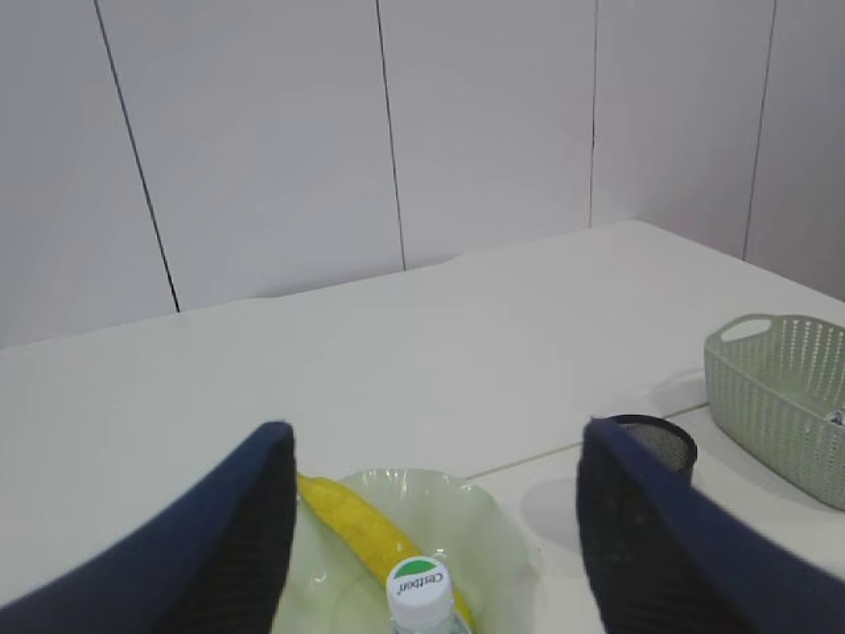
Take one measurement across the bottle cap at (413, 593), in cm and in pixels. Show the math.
Actual size: about 3.0 cm
Endpoints: (389, 598), (450, 588)
Size in pixels = sqrt((450 - 389)^2 + (598 - 588)^2) = 62 px
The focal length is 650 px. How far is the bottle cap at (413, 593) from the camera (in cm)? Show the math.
Depth = focal length * actual size / size in pixels = 650 * 3.0 / 62 = 31.5 cm
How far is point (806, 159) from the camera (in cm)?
139.8
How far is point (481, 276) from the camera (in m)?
1.107
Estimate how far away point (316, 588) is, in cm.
53.3
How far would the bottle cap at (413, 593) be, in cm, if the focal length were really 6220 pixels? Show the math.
Depth = focal length * actual size / size in pixels = 6220 * 3.0 / 62 = 301.0 cm
